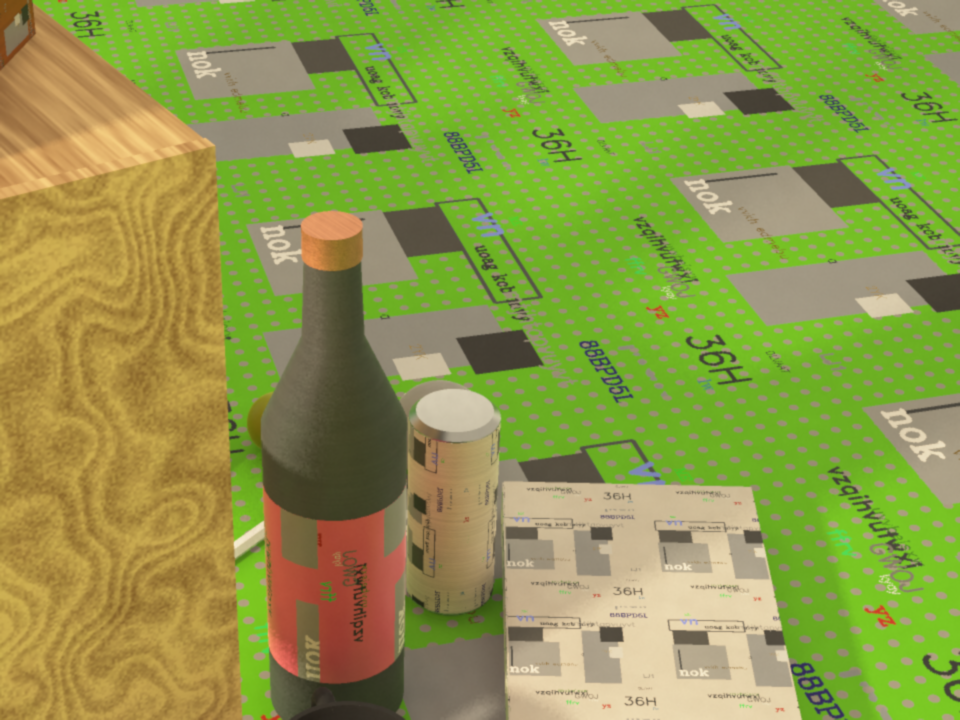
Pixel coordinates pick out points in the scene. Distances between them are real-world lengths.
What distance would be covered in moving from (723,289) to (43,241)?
82.4 centimetres

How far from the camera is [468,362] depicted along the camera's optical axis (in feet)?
4.532

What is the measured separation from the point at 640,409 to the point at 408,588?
269 mm

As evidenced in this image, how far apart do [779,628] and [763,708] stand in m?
0.071

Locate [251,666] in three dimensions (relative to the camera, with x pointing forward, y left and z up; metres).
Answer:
(1.093, 0.133, -0.178)

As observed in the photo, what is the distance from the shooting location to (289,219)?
156.1 centimetres

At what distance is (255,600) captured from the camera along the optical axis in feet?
3.751

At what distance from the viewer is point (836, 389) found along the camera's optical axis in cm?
136.6

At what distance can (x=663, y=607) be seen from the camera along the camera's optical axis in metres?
1.107

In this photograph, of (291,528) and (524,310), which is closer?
(291,528)

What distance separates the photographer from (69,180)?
0.741 m

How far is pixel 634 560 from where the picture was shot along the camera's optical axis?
1.144 meters

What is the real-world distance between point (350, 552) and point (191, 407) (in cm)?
18.0

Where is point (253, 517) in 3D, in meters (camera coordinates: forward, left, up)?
(1.214, 0.146, -0.101)

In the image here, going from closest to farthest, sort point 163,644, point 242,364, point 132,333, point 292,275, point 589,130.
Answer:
point 132,333
point 163,644
point 242,364
point 292,275
point 589,130

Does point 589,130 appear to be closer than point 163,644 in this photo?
No

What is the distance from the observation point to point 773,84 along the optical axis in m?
1.829
